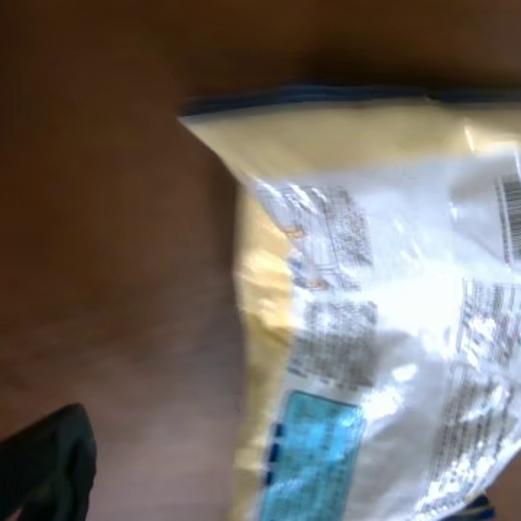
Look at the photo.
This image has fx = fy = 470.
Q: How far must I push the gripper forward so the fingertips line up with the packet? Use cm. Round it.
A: The packet is 8 cm ahead.
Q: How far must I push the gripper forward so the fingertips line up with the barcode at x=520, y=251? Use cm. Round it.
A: The barcode at x=520, y=251 is 7 cm ahead.
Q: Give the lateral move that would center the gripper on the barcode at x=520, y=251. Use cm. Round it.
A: About 7 cm right, I think.
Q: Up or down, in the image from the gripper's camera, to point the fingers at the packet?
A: It's up.
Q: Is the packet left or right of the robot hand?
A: The packet? right.
